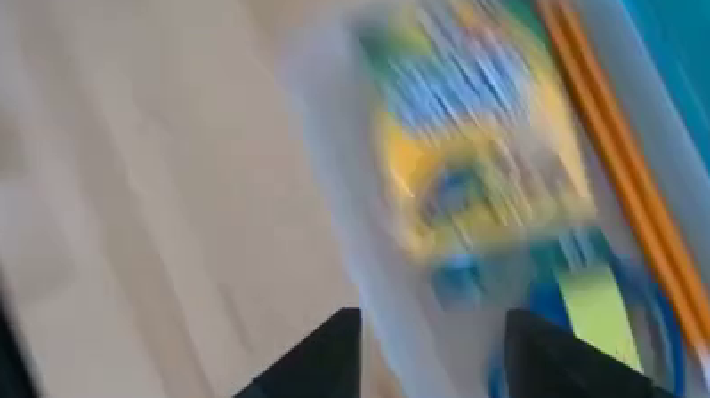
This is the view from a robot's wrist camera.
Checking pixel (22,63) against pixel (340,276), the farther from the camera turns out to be pixel (22,63).
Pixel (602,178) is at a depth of 0.23 metres.
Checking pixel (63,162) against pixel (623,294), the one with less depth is pixel (623,294).
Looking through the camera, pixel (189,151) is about 0.29 metres away.
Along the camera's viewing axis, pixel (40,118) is 0.32 metres out.
